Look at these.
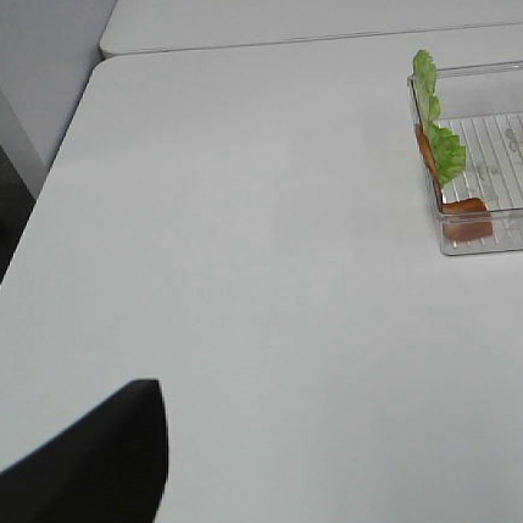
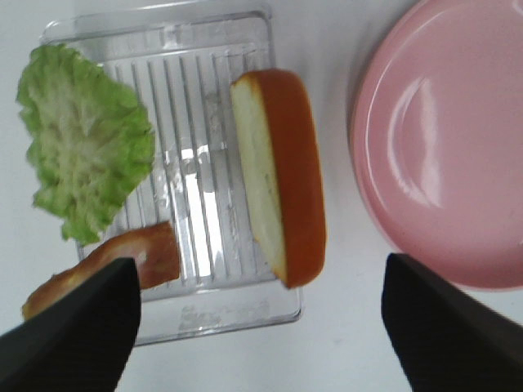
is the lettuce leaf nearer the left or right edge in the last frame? Left.
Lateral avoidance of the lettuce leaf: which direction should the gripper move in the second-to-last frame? Left.
